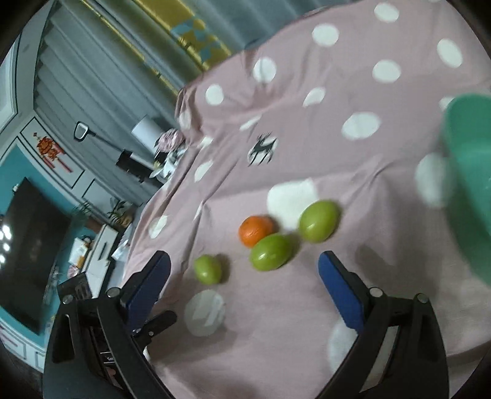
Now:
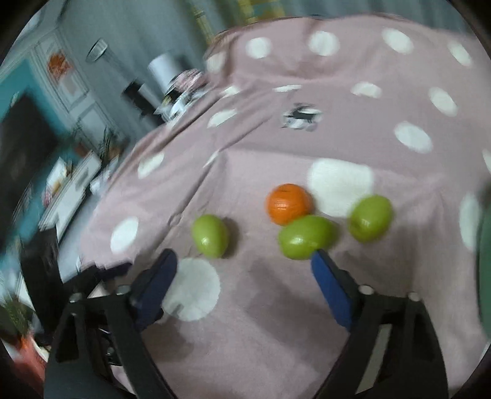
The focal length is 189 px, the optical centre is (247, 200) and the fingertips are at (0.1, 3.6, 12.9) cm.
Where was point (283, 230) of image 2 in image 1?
[252, 251]
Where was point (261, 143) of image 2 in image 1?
[232, 186]
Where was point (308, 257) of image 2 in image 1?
[274, 267]
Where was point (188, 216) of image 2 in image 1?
[192, 260]
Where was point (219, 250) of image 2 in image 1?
[214, 277]
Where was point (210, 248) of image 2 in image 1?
[208, 278]
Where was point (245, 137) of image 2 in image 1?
[221, 185]
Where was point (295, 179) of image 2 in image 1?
[259, 209]
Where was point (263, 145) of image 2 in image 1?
[233, 187]
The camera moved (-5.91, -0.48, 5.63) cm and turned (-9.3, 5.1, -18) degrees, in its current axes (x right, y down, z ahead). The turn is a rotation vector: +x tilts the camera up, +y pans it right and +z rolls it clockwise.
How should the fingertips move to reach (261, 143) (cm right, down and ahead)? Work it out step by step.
In image 1: (232, 186)
Lens distortion: small
Corrected for the turn = (232, 186) rotated by (9.3, -5.1, 18) degrees = (225, 148)
Parallax in x = 225 - 261 = -36 px
Pixels from centre = 225 - 247 = -22 px
Depth = (focal length * move right - pixels from centre * move ahead) / parallax = (189 * (-5.91) - (-22) * 5.63) / (-36) = (-1116.99 - (-123.86)) / (-36) = -993.13 / (-36) = 27.6 cm
Right of the camera: about 2.3 cm
Down from the camera: about -8.7 cm
Offset = (right, down, depth) - fingertips = (2.3, -8.7, 27.6) - (0.1, 3.6, 12.9) = (2.2, -12.3, 14.7) cm
Would closing now pinch that exact spot? no
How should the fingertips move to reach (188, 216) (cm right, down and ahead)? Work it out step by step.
In image 1: (192, 260)
Lens distortion: too large to triangulate
Depth: about 22.1 cm
Right of the camera: about -7.1 cm
Down from the camera: about 1.9 cm
Offset = (right, down, depth) - fingertips = (-7.1, 1.9, 22.1) - (0.1, 3.6, 12.9) = (-7.2, -1.7, 9.2) cm
Would closing now pinch that exact spot? no
